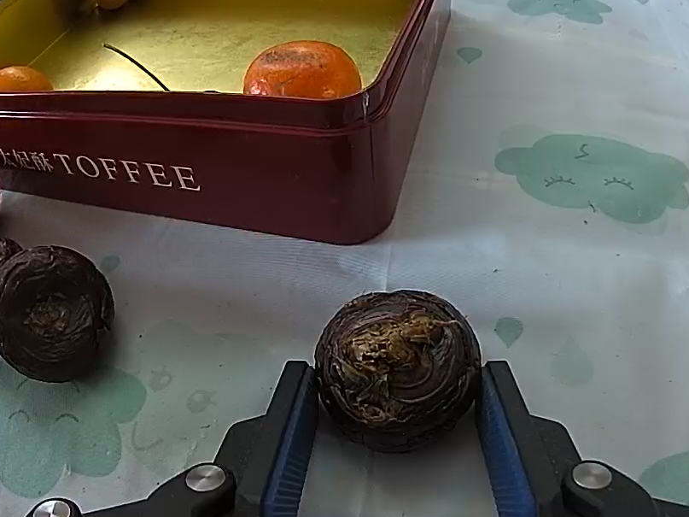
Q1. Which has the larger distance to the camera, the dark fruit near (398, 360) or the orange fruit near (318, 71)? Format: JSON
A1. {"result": "orange fruit"}

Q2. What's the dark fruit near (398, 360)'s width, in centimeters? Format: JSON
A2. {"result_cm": 3.6}

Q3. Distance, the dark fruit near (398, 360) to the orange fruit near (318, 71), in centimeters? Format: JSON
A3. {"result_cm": 10.2}

